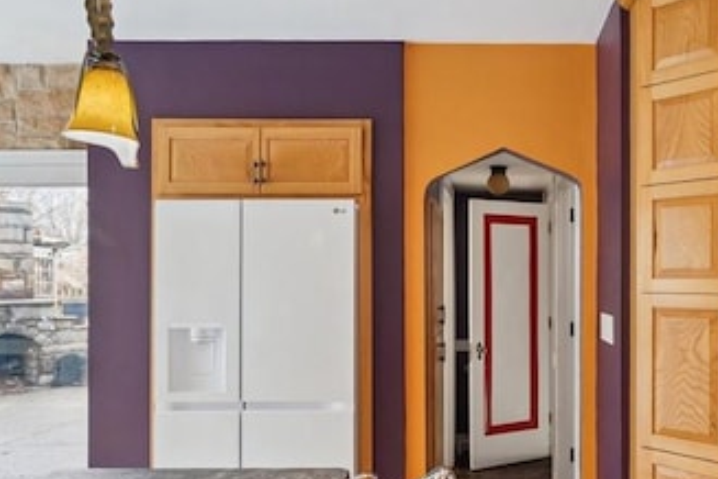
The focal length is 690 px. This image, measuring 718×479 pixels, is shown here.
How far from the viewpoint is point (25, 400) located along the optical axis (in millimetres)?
4019

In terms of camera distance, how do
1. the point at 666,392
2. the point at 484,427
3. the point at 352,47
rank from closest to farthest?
the point at 666,392 → the point at 352,47 → the point at 484,427

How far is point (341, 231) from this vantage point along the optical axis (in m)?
3.05

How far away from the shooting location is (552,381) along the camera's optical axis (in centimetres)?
482

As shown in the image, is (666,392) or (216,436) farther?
(216,436)

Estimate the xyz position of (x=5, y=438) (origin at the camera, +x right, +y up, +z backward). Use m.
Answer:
(-1.83, -1.07, -4.05)

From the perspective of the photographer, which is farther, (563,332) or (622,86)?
(563,332)

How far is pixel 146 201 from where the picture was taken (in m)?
3.59

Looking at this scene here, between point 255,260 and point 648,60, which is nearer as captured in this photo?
point 648,60

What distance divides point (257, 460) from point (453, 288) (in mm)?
2132

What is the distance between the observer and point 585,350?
3192 millimetres

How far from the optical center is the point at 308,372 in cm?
306

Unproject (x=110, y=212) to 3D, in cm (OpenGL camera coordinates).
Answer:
(-115, 12, -361)

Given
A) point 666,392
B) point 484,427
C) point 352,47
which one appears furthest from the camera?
point 484,427

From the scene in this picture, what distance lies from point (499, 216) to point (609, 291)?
214 cm

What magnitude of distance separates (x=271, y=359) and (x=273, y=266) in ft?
1.30

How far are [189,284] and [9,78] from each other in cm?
170

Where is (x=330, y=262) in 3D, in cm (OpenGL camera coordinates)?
(-11, -10, -306)

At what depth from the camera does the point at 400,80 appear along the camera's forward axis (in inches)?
135

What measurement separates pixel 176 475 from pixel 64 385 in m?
2.30

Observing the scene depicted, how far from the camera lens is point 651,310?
7.94ft

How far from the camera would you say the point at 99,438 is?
3.57 m

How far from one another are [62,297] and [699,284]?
3.25 metres
